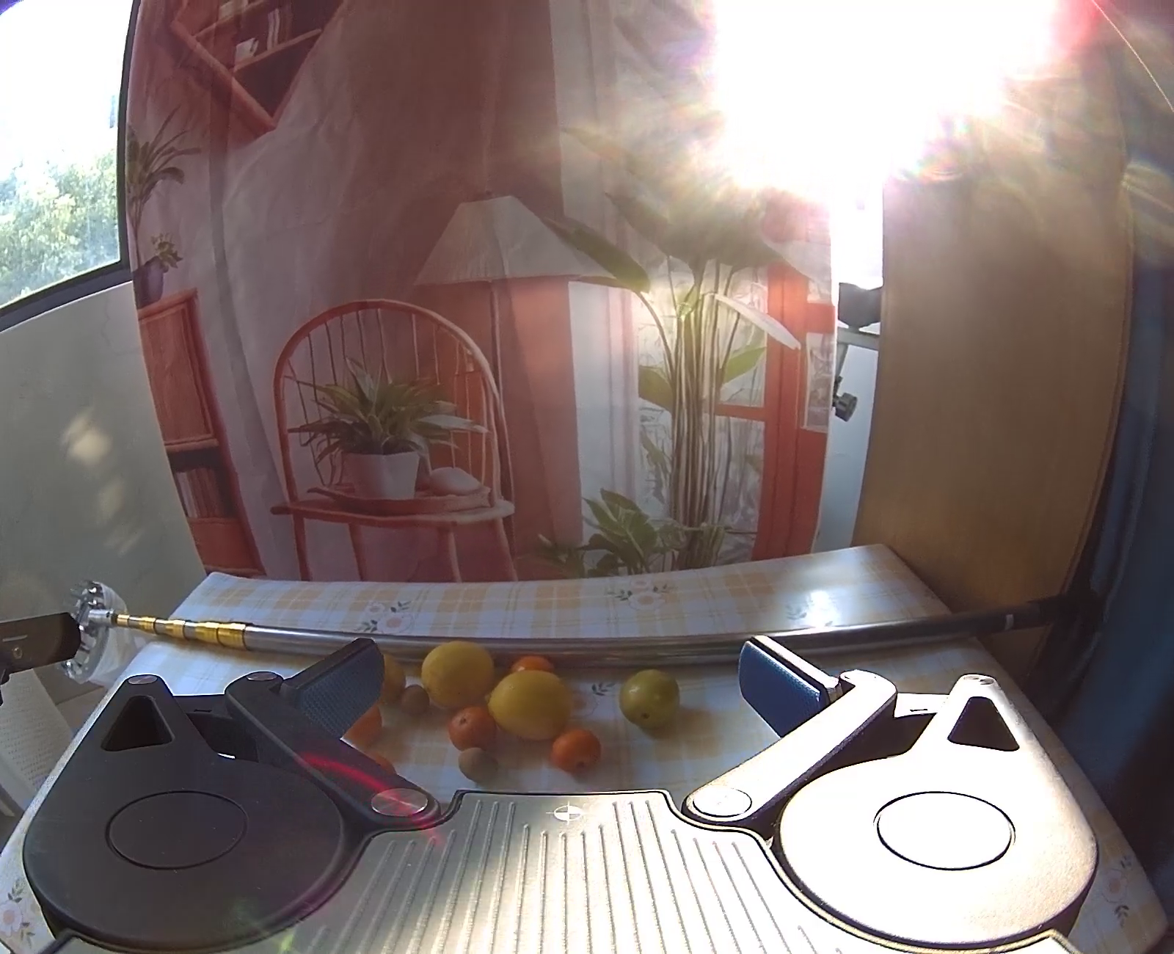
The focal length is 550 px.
| distance camera to the lemon @ (458,671) | 424mm |
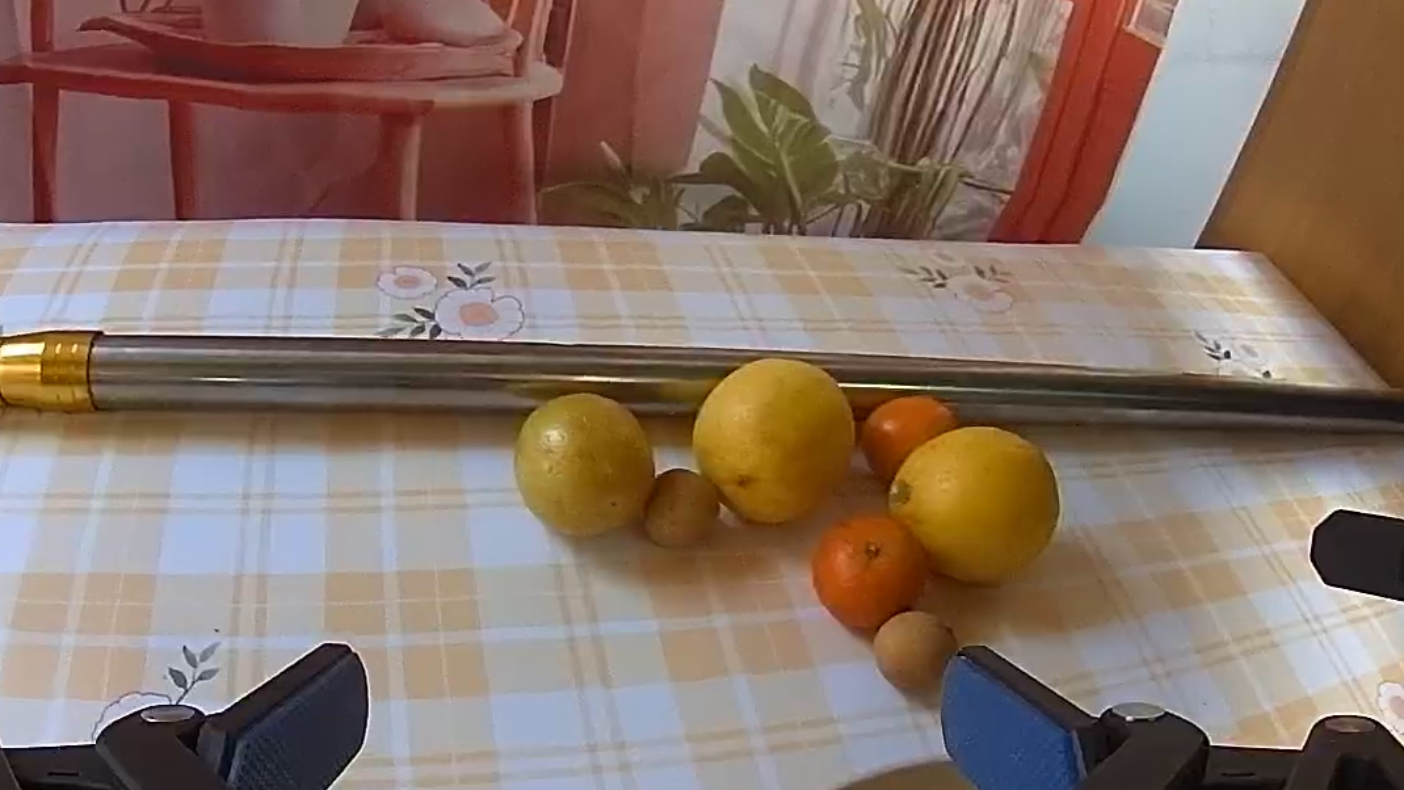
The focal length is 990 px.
| distance camera to the long metal pole | 314mm |
